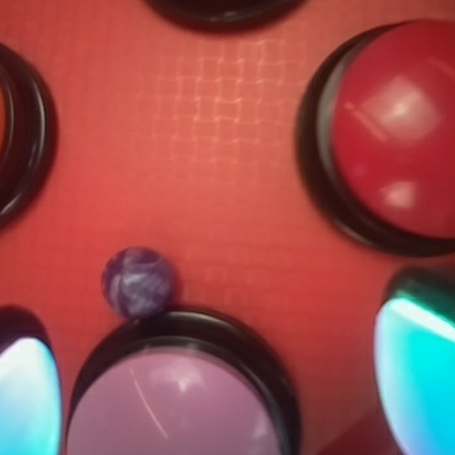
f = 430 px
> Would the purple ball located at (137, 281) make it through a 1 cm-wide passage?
No
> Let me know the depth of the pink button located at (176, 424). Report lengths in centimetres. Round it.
Maybe 13 cm.
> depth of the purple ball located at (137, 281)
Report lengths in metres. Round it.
It's about 0.15 m away.
